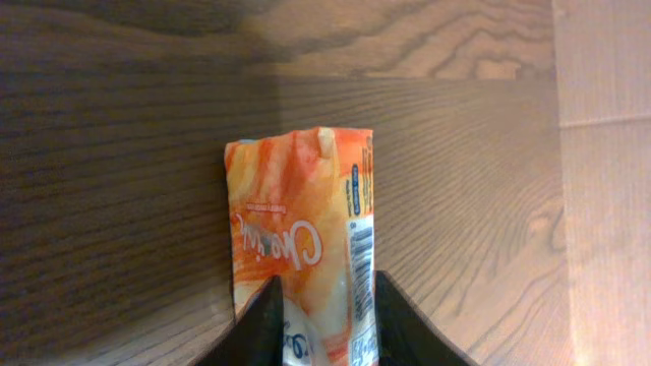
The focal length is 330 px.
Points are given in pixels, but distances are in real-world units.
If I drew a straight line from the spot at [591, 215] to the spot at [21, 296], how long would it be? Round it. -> ~0.59m
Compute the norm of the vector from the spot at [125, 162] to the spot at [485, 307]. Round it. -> ~0.30m
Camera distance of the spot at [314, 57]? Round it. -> ~0.16m
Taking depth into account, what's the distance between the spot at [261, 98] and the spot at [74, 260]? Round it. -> ~0.09m
